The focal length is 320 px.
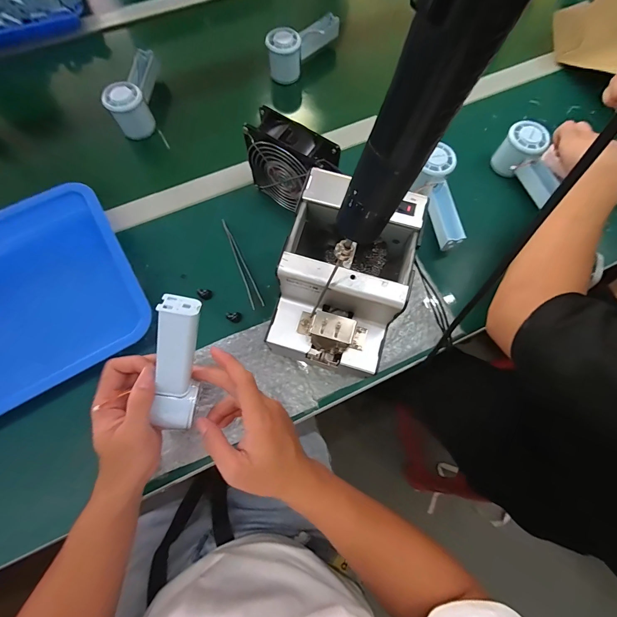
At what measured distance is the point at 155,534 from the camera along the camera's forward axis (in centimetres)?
48.6

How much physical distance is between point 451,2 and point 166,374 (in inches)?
12.07

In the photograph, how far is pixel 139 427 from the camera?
0.933 feet

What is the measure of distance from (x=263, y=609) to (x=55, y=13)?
38.05 inches

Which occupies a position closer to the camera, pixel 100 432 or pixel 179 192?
pixel 100 432

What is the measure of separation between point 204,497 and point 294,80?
2.475 feet

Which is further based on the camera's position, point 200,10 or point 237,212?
point 200,10

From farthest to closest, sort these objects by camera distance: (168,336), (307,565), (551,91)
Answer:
(551,91) → (307,565) → (168,336)

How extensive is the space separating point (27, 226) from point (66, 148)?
26.15 inches

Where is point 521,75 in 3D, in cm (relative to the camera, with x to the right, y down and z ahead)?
(38.8, -42.4, 58.4)

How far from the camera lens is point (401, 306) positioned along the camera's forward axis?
0.290 meters

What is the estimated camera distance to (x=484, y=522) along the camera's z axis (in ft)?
3.171

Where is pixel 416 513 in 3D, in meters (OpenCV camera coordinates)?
(0.339, 0.644, 1.005)

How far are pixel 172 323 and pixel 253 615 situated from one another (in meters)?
0.273

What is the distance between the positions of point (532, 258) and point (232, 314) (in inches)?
14.15

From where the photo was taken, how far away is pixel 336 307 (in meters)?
0.356

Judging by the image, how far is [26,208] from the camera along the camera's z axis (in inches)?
17.39

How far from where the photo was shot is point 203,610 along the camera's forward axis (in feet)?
0.960

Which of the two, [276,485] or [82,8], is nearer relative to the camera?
[276,485]

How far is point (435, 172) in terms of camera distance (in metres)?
0.443

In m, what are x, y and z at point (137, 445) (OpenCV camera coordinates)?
(-0.153, 0.123, 0.288)

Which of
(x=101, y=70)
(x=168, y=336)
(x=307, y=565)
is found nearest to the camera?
(x=168, y=336)

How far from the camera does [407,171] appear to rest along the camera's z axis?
0.590ft
